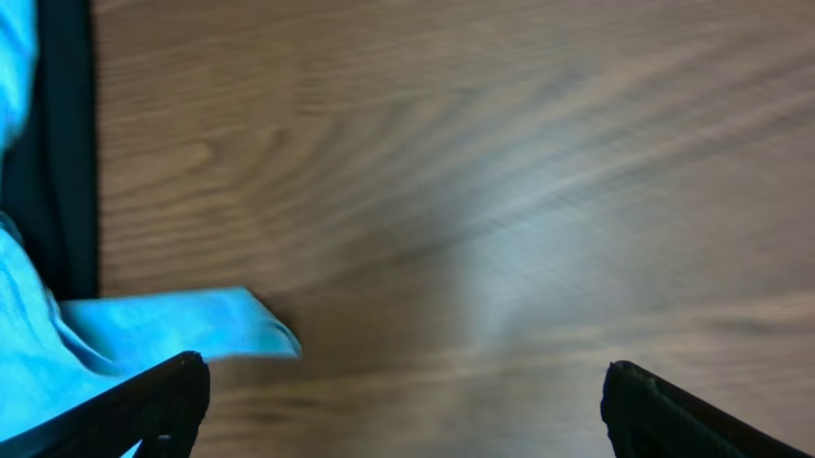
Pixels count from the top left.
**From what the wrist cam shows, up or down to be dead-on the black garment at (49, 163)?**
Up.

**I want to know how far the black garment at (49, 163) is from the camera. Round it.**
Roughly 21 cm.

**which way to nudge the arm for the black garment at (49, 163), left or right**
Left.

